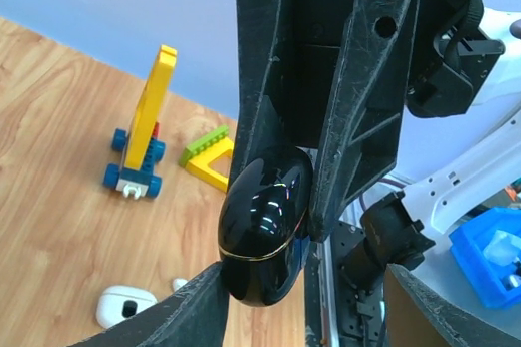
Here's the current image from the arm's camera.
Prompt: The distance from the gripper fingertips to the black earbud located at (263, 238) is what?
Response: Around 3.3cm to the black earbud located at (263, 238).

